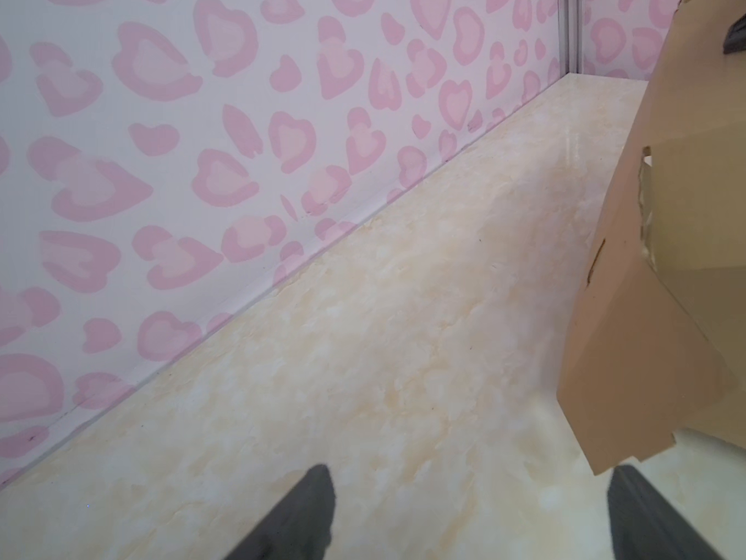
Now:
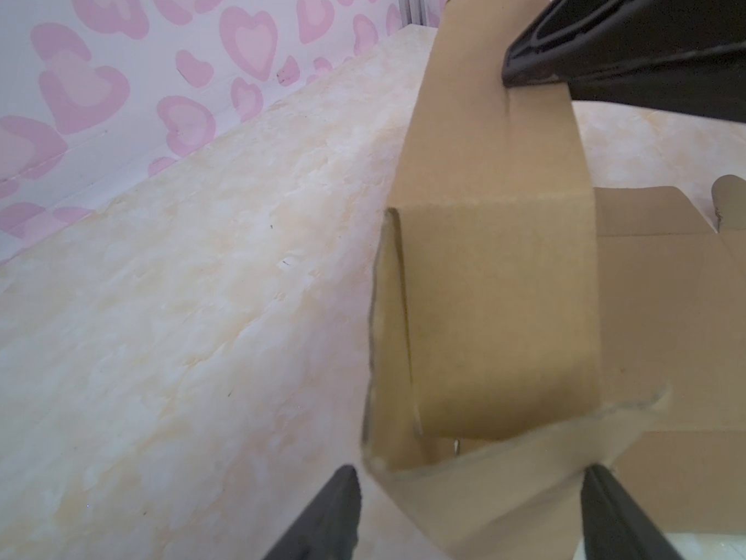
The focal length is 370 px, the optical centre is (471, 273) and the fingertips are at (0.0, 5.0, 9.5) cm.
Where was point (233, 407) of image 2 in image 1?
[474, 356]
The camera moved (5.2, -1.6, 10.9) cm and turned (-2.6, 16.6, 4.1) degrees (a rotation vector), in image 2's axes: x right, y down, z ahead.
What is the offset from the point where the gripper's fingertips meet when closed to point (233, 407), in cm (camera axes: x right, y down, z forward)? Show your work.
In image 1: (474, 356)
Lens distortion: small
Corrected for the turn = (474, 356) rotated by (2.6, -16.6, -4.1) degrees = (370, 345)
Disparity in x = 370 - 233 = 137 px
Pixels from centre = 370 - 471 = -101 px
Depth = (focal length * move right - pixels from centre * move ahead) / disparity = (370 * 5.2 - (-101) * 10.9) / 137 = (1924 - (-1100.9)) / 137 = 3024.9 / 137 = 22.1 cm
Right of the camera: about -14.2 cm
Down from the camera: about 7.4 cm
From the fingertips = (right, down, depth) - fingertips = (-14.2, 7.4, 22.1) - (0.0, 5.0, 9.5) = (-14.2, 2.4, 12.6) cm
Is that point where the fingertips would close? no
